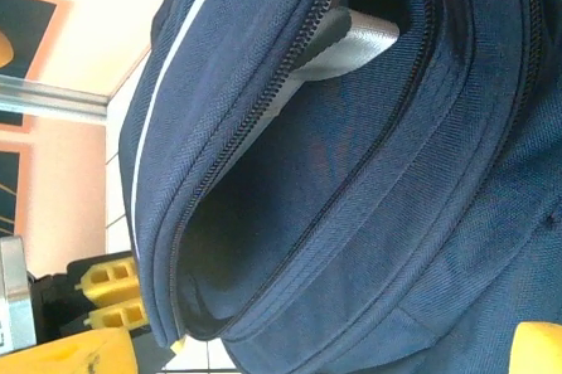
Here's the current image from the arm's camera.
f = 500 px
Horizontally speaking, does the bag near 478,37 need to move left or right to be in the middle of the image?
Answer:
left
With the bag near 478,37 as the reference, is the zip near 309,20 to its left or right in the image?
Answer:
left
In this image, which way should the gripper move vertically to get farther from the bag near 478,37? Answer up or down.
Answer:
down
